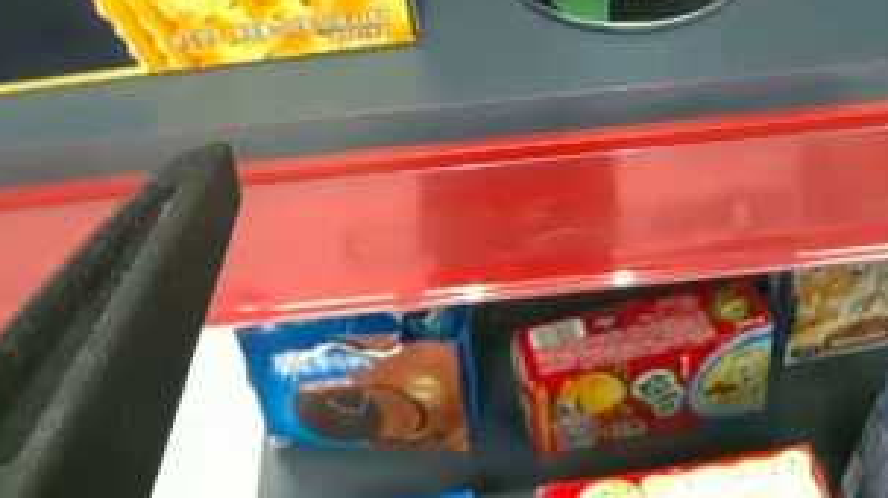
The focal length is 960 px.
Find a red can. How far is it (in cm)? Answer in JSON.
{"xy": [634, 370], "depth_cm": 60.3}
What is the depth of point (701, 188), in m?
0.254
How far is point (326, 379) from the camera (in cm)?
62.1
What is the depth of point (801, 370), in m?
0.675
